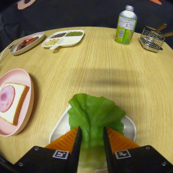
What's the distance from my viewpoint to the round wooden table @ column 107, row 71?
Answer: 22.6 centimeters
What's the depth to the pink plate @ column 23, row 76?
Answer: 21.3 centimeters
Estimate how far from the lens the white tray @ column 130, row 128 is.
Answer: 13.9 centimeters
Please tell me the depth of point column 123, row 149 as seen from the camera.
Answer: 6.8 centimeters
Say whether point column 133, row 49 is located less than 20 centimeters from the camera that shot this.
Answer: no
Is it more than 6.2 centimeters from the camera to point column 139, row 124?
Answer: yes
